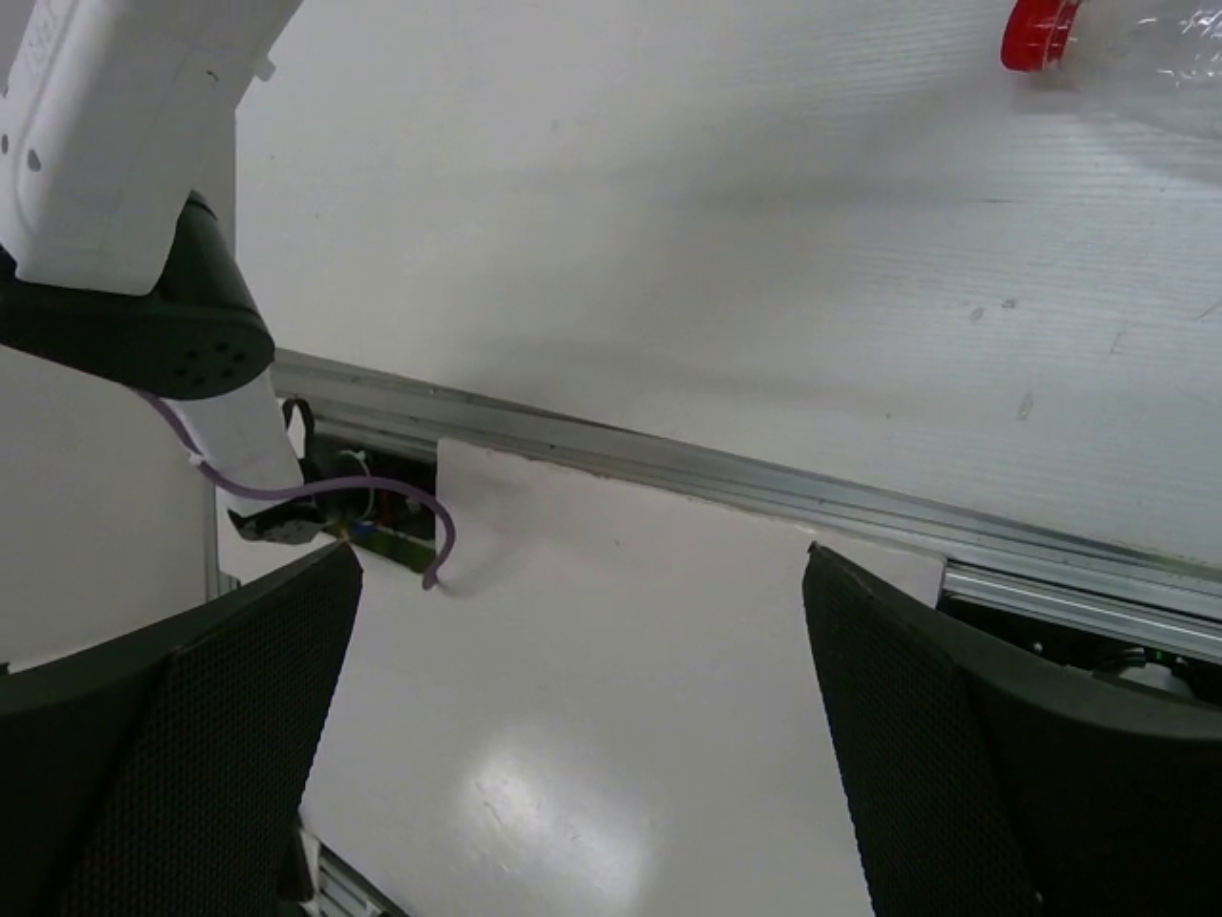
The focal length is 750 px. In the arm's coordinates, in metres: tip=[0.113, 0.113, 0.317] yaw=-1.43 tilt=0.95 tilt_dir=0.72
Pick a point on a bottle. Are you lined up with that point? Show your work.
Bottle: at (1142, 58)
Where the gripper would land, going straight down: (955, 442)
Error right in the image ≈ 0.065 m
Error up in the image ≈ 0.175 m
Image right, in the arm's axes = (cos(yaw), sin(yaw)) = (cos(-1.43), sin(-1.43)) = (0.140, -0.990)
Image up, in the arm's axes = (-sin(yaw), cos(yaw)) = (0.990, 0.140)
Move = error right * image right + error up * image up = 0.065 * (0.140, -0.990) + 0.175 * (0.990, 0.140) = (0.182, -0.040) m
New position = tip + move = (0.113, 0.113) + (0.182, -0.040) = (0.295, 0.073) m
Length of the move = sqrt(0.182^2 + (-0.040)^2) = 0.186 m
Lined up (within 0.02 m)? 0.186 >= 0.02, so no
